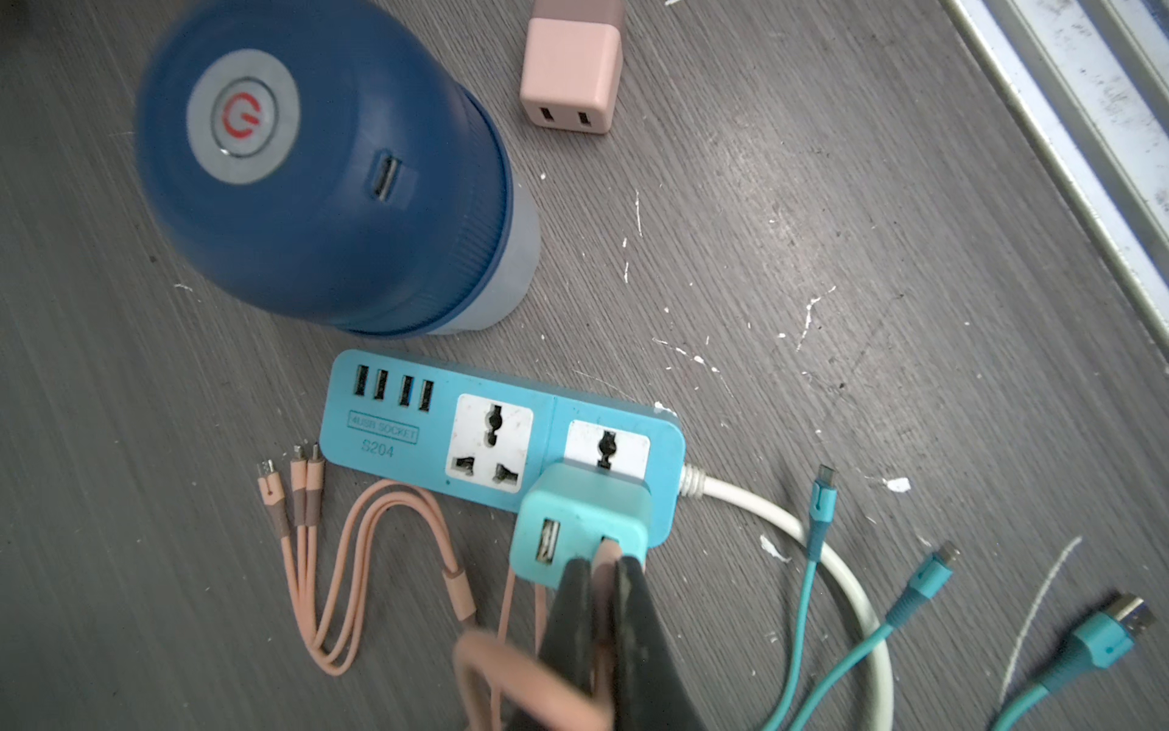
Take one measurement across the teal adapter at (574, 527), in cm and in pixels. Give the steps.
True size: about 3.7 cm
Edges: (517, 519), (648, 538)
Size in pixels = sqrt((648 - 517)^2 + (538 - 519)^2) = 132 px
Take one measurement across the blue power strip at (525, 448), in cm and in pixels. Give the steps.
True size: about 15.1 cm
Edges: (326, 404), (678, 483)
Size in pixels = sqrt((678 - 326)^2 + (483 - 404)^2) = 361 px
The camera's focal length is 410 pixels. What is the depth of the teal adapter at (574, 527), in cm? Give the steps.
Distance from the camera = focal length * true size / size in pixels = 410 * 3.7 / 132 = 11.5 cm
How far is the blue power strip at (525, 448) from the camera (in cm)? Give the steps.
Distance from the camera = focal length * true size / size in pixels = 410 * 15.1 / 361 = 17.1 cm
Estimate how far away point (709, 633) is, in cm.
18.4
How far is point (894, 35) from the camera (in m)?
0.18
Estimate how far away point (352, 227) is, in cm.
9.2
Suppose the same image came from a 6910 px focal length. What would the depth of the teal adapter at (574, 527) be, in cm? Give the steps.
Distance from the camera = focal length * true size / size in pixels = 6910 * 3.7 / 132 = 193.7 cm
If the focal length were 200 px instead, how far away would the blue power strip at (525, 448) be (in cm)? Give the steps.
Distance from the camera = focal length * true size / size in pixels = 200 * 15.1 / 361 = 8.4 cm
